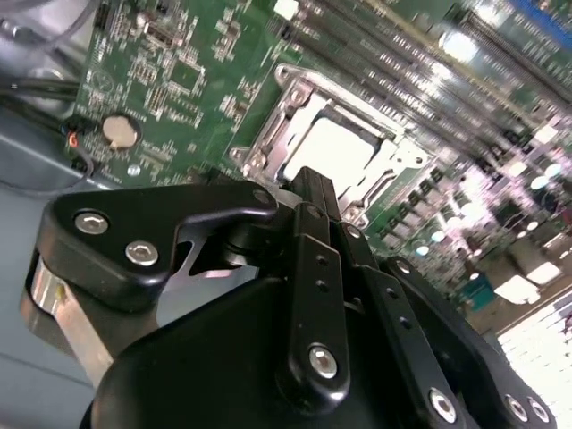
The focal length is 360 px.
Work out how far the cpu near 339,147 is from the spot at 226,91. ~7.0 centimeters
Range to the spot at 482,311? It's 25.7 centimeters away.
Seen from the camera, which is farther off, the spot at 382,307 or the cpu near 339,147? I think the cpu near 339,147.
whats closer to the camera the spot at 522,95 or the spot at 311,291 It looks like the spot at 311,291 is nearer.
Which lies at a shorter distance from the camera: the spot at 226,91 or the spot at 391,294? The spot at 391,294.
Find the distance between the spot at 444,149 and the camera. Roughly 20.6 centimeters from the viewpoint.
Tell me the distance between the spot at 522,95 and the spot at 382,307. approx 16.8 centimeters
